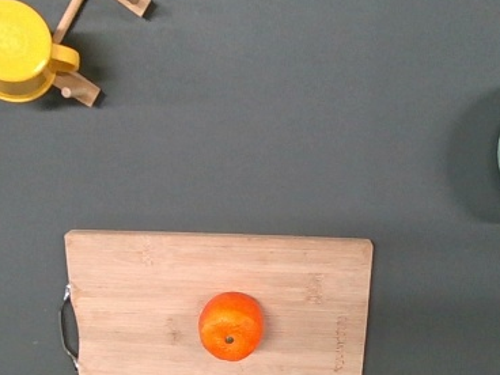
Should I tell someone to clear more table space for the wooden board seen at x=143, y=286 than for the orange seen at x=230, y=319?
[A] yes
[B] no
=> A
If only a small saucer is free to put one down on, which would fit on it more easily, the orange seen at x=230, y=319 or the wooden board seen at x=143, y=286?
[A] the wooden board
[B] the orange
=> B
